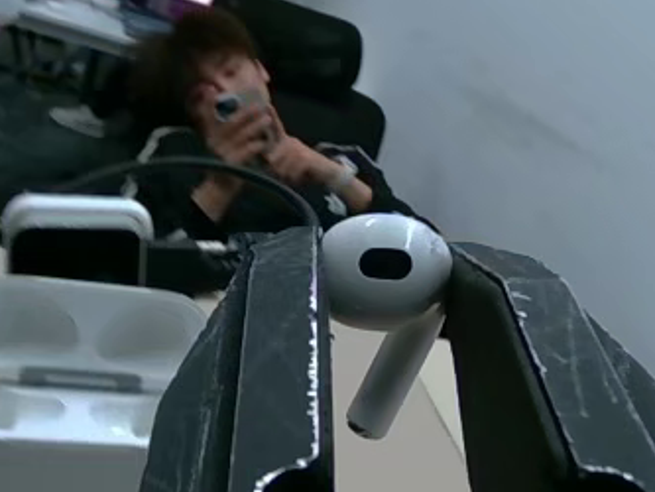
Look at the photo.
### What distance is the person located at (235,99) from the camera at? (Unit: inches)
43.7 inches

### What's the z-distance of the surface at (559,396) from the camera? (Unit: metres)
0.065 metres

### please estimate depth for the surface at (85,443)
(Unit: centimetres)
18.3 centimetres

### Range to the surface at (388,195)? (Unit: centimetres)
127.5 centimetres

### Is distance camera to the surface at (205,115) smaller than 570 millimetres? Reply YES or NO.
NO

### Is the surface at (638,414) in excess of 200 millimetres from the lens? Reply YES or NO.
NO

